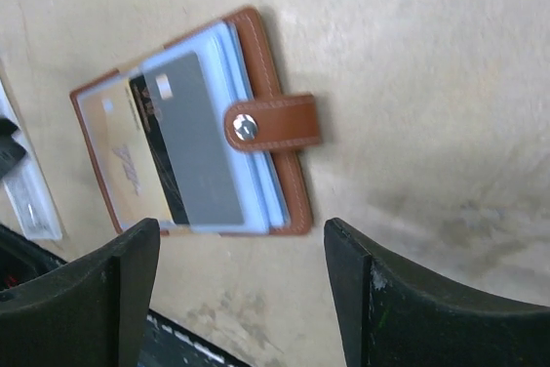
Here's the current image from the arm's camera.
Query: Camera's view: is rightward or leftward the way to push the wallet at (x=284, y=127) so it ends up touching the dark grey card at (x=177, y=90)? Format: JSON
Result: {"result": "leftward"}
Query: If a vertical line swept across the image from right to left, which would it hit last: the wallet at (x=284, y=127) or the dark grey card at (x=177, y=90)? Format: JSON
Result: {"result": "the dark grey card"}
